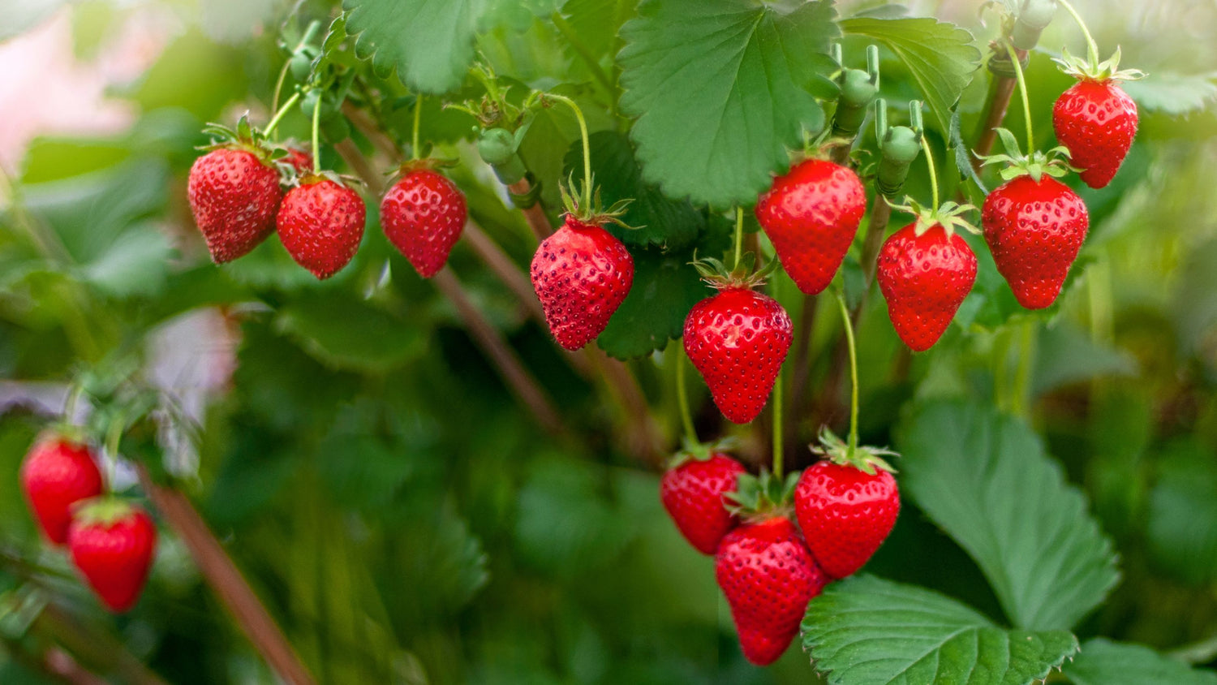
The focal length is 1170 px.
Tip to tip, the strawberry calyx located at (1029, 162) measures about 2.6 cm.
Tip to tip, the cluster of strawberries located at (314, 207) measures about 7.8 cm.
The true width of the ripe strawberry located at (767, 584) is 3.1 cm.
